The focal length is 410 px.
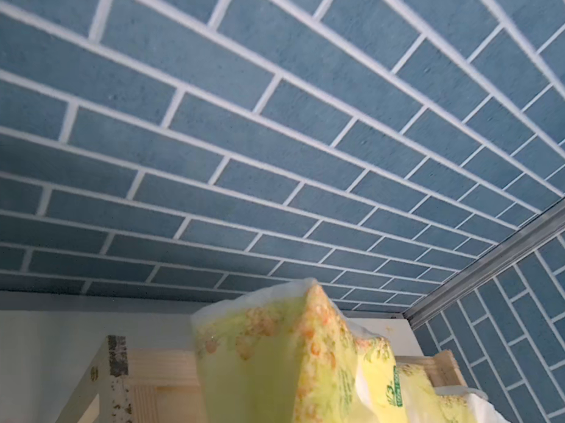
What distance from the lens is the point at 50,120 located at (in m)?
0.304

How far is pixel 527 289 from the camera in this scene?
692 millimetres

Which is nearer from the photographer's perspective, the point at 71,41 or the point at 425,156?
the point at 71,41

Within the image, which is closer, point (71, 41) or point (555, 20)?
point (71, 41)

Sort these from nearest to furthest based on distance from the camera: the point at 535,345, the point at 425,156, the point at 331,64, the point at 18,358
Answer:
the point at 331,64, the point at 18,358, the point at 425,156, the point at 535,345

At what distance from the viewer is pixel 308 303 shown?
100 mm

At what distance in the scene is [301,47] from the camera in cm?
31.1

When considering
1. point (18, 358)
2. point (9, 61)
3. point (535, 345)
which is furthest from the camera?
point (535, 345)

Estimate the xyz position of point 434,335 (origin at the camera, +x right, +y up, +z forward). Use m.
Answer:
(0.309, -0.239, 0.787)

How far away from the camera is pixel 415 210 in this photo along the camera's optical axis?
557 millimetres

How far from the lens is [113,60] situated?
283 mm

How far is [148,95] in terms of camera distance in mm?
310

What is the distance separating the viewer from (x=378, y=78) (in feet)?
1.188

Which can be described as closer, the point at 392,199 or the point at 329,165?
the point at 329,165

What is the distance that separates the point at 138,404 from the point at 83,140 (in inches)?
8.09

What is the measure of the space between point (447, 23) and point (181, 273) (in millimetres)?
364

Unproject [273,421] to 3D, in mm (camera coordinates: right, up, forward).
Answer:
(-2, -46, 89)

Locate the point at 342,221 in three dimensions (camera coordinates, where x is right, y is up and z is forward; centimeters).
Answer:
(7.7, -1.6, 52.1)

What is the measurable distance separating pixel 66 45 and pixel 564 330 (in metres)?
0.756

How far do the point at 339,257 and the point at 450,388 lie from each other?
0.312 metres

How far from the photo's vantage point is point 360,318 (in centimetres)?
73.2

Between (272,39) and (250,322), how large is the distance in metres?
0.238
